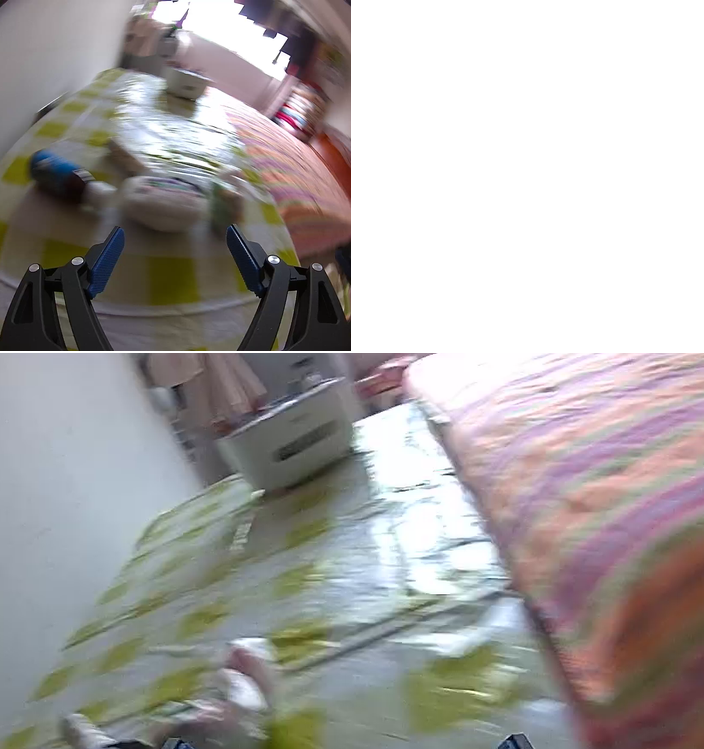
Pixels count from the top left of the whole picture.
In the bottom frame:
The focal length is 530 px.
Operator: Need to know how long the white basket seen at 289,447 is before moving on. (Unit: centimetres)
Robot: I'd say 18.7 cm.
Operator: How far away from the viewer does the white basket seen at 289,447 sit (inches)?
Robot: 28.8 in, roughly.
